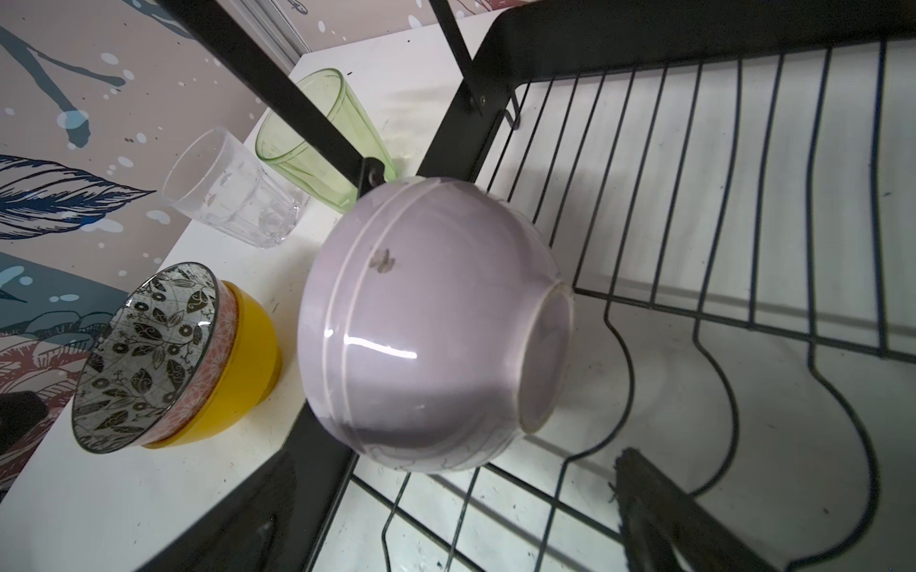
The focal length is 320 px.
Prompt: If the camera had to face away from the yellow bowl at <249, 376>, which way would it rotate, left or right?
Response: right

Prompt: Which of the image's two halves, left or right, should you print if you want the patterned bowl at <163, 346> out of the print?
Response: right

